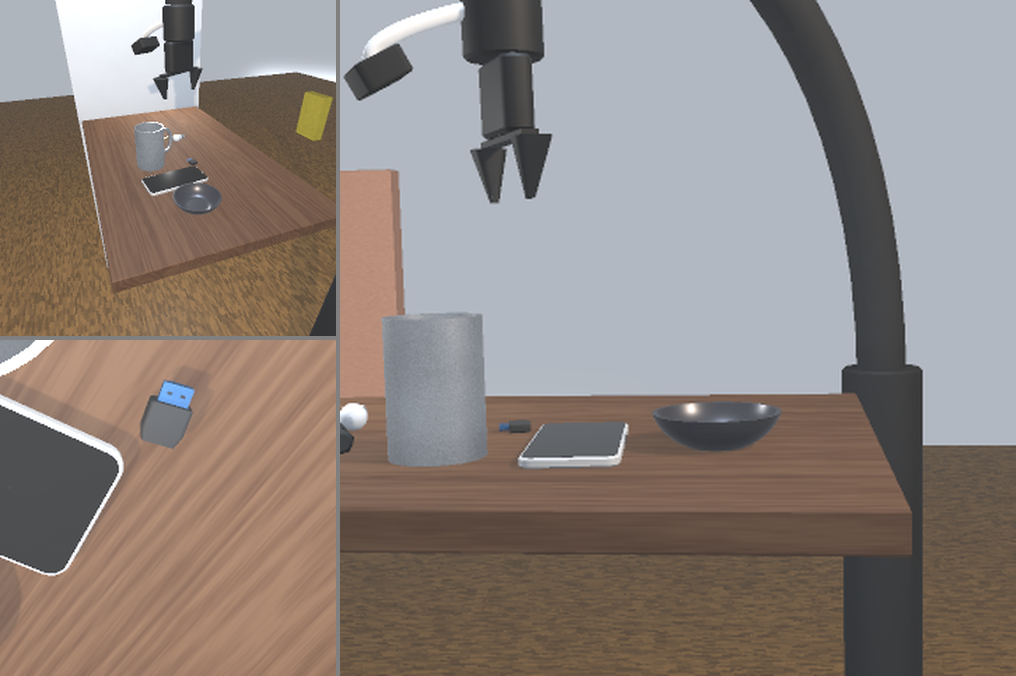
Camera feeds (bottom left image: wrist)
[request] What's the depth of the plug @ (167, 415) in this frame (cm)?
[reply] 30 cm.
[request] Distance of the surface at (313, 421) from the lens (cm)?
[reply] 32 cm.
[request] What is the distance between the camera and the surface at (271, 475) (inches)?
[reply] 13 in.
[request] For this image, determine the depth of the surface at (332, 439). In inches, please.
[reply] 13 in.
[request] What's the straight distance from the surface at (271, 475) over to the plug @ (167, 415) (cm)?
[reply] 6 cm.
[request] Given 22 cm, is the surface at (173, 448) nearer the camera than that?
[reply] No.
